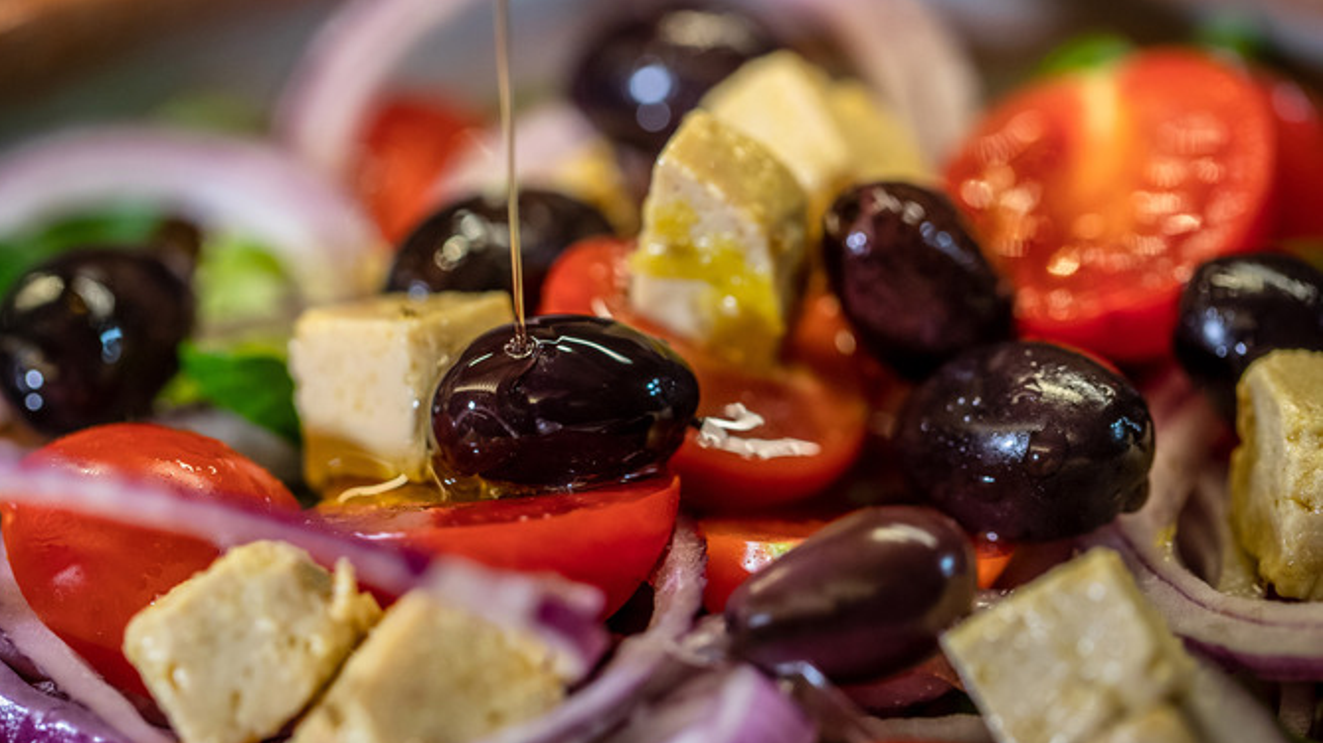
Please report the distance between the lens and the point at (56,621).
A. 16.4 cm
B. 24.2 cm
A.
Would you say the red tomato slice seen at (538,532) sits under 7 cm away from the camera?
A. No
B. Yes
A.
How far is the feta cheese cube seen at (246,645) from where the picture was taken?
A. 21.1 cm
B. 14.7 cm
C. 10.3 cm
B.
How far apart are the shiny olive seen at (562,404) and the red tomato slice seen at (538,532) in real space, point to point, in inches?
0.4 in
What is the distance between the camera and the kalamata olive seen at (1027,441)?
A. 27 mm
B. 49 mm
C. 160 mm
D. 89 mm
C.
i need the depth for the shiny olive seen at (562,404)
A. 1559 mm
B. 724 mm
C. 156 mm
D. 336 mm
C.
